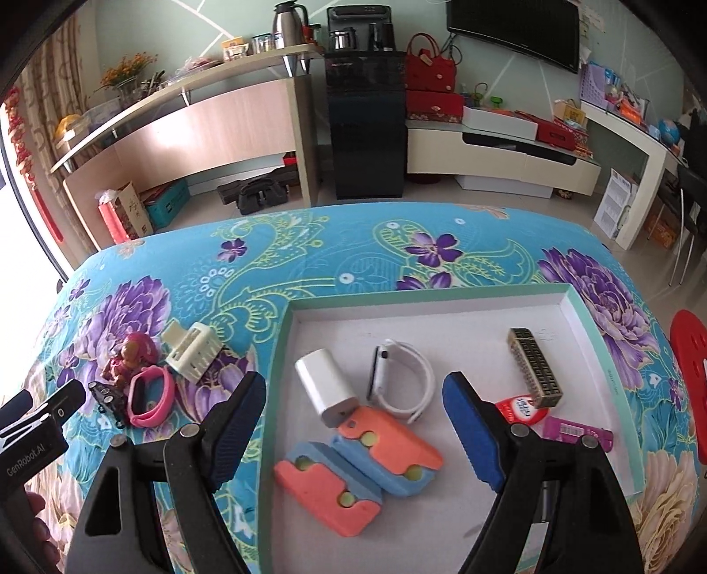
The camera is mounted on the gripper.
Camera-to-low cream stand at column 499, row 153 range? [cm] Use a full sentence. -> The scene depth at the low cream stand at column 499, row 153 is 104.1 cm.
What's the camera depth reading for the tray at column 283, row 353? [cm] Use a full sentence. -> The scene depth at the tray at column 283, row 353 is 21.0 cm.
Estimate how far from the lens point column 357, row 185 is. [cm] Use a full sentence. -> Point column 357, row 185 appears at a camera distance of 117.9 cm.
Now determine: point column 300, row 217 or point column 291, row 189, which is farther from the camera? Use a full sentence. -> Between point column 300, row 217 and point column 291, row 189, the more distant from the lens is point column 291, row 189.
